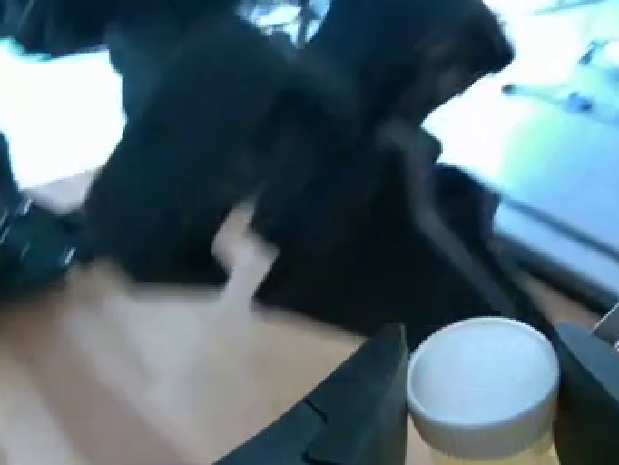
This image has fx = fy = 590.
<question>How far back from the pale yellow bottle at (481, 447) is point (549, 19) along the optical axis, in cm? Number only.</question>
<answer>403.9</answer>
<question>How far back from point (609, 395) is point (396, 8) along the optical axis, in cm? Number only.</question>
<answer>8.8</answer>
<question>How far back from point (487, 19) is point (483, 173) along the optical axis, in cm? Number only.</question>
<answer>220.6</answer>
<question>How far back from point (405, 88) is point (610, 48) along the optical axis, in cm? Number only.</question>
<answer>302.1</answer>
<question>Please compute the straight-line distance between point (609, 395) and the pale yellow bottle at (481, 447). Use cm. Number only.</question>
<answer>2.5</answer>
